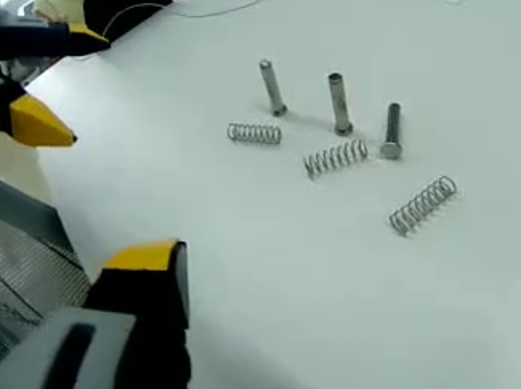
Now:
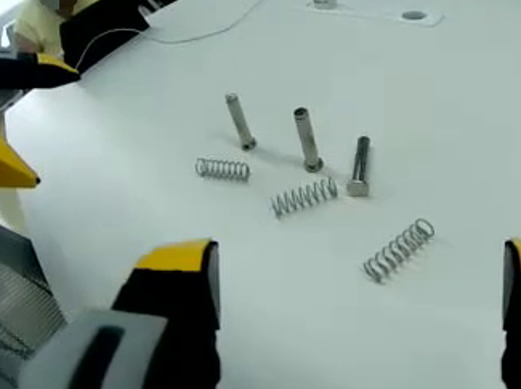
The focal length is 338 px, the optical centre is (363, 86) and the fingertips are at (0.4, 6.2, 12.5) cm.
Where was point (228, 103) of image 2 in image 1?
[261, 69]
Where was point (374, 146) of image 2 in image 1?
[405, 112]
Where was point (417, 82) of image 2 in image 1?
[442, 55]
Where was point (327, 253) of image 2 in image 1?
[357, 212]
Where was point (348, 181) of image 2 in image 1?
[381, 144]
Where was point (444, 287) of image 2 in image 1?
[466, 241]
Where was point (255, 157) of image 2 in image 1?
[287, 122]
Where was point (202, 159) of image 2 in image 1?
[234, 124]
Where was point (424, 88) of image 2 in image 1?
[449, 61]
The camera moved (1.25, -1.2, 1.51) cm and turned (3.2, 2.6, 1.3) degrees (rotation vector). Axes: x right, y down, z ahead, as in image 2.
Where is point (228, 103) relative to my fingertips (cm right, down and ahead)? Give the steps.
Same point in image 1: (261, 69)
Lens distortion: too large to triangulate
Depth by eye ≈ 27.9 cm
Right of the camera ≈ -11.8 cm
Down from the camera ≈ 1.5 cm
Offset = (right, down, depth) − fingertips = (-11.8, 1.5, 27.9) − (0.4, 6.2, 12.5) = (-12.2, -4.7, 15.4) cm
Between the fingers? no
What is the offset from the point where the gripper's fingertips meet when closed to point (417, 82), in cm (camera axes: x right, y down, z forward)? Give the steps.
Same point in image 1: (442, 55)
Lens distortion: small
Corrected for the turn = (442, 55) rotated by (-3.2, -2.6, -1.3) degrees = (425, 73)
Disparity in y = 73 − 82 = -9 px, too small to triangulate
Depth by eye ≈ 37.8 cm
Right of the camera = (x − centre x) × depth ÷ focal length = (417 − 363) × 37.8 ÷ 338 = 6.0 cm
Down from the camera = (y − centre y) × depth ÷ focal length = (82 − 86) × 37.8 ÷ 338 = -0.4 cm
Offset = (right, down, depth) − fingertips = (6.0, -0.4, 37.8) − (0.4, 6.2, 12.5) = (5.6, -6.6, 25.3) cm
Between the fingers? no
